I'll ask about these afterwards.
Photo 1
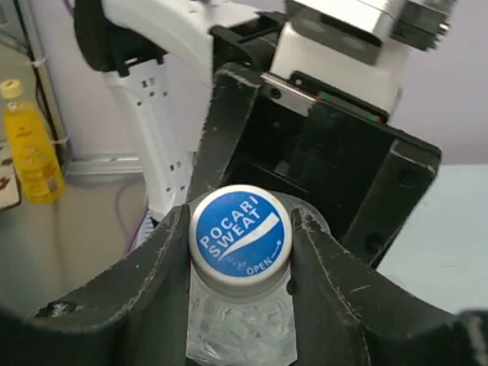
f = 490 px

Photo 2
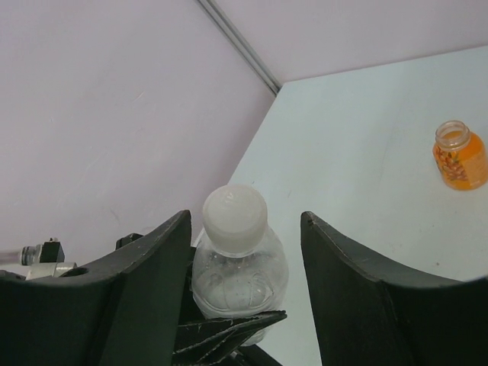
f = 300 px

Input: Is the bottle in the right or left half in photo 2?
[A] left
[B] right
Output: [B]
